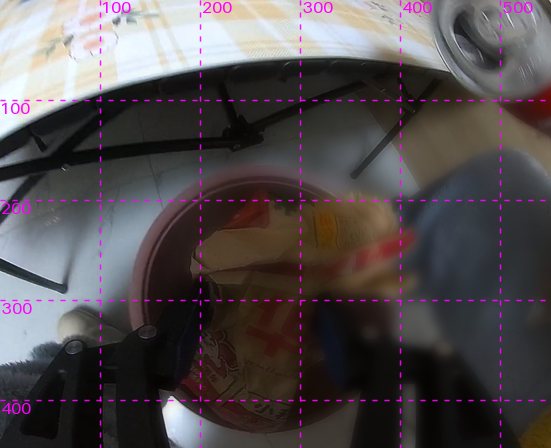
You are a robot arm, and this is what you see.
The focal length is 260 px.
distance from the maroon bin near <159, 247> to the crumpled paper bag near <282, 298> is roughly 0.146 m
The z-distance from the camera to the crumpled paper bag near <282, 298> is 0.103 m.
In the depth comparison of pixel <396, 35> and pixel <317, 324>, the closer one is pixel <317, 324>.
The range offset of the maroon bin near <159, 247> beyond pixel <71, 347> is 0.148 m.
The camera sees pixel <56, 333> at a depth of 0.379 m.
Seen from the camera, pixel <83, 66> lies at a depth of 0.071 m.
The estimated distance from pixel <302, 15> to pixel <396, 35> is 0.105 m.
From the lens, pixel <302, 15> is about 0.127 m away.
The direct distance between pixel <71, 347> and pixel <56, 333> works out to 0.555 m.
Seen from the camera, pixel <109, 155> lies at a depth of 0.180 m.
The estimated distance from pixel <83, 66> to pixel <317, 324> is 0.149 m.
